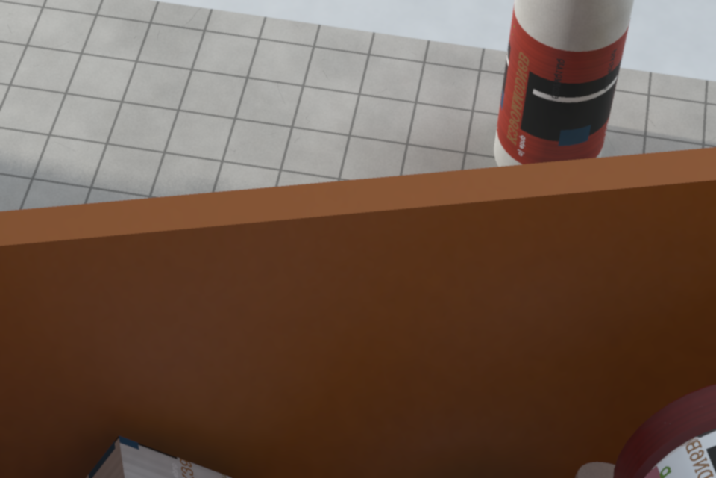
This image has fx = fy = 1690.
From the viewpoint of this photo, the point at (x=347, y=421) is 22.6 inches away.
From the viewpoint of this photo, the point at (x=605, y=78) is 29.0 inches away.
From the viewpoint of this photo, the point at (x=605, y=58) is 28.5 inches away.
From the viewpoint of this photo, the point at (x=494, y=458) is 24.0 inches away.
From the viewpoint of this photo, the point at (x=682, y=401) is 18.7 inches away.
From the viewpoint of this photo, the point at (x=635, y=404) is 23.4 inches away.
